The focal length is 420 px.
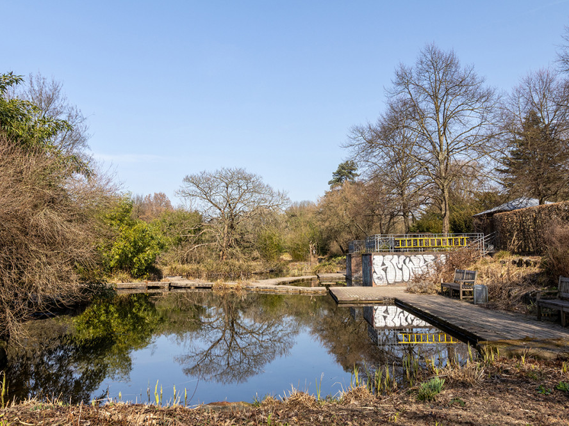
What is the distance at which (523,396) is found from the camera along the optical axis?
4606 millimetres

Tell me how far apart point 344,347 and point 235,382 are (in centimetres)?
281

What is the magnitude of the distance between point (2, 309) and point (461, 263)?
16.6 meters

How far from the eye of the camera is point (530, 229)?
18.5 metres

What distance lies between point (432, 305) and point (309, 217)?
30.0 m

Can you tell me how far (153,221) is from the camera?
29.4 meters

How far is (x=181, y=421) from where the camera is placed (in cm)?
417

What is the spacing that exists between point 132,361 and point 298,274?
70.0ft

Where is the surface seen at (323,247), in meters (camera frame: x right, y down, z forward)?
(3.77, 3.41, 41.43)

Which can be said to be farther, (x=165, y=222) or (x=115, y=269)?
(x=165, y=222)

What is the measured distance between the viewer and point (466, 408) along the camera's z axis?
4.33 m

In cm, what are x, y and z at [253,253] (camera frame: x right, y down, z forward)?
(-217, 284, 2952)

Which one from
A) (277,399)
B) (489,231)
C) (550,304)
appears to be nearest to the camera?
(277,399)

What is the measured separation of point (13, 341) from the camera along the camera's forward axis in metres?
9.17

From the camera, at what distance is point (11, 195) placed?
8286 mm

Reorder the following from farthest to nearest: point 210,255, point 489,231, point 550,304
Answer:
point 210,255 > point 489,231 > point 550,304

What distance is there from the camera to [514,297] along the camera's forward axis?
12.2 m

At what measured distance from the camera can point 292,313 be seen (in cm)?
1503

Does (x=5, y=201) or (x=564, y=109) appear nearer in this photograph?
(x=5, y=201)

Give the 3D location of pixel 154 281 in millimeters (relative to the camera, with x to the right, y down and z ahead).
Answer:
(-7539, 4002, 24538)

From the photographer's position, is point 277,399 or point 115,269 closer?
point 277,399

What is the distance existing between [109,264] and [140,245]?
1941 millimetres

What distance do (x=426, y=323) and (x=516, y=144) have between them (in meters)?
15.4
